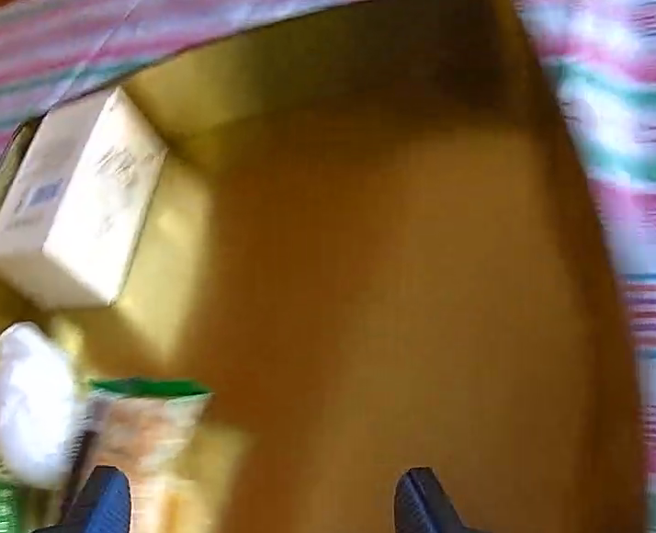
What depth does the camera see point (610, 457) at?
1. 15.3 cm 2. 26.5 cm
1
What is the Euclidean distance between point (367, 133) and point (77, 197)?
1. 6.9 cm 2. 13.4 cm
2
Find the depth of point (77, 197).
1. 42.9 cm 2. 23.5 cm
2
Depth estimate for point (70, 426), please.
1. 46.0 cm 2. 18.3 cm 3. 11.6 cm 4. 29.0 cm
2
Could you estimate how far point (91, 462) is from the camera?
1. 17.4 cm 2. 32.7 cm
1
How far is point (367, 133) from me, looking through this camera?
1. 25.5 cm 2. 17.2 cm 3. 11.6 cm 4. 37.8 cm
1
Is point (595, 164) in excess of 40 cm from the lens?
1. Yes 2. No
2
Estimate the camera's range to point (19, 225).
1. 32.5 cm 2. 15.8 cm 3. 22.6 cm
3
